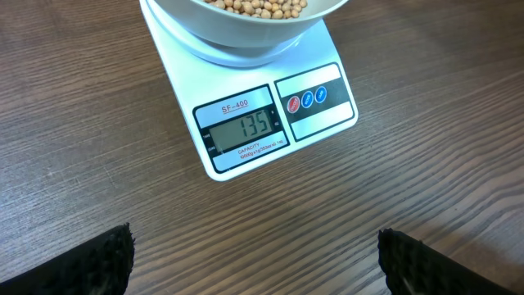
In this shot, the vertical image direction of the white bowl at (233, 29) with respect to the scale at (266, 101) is up.
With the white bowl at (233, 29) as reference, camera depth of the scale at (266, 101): farther.
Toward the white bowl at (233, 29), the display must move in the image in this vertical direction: up.
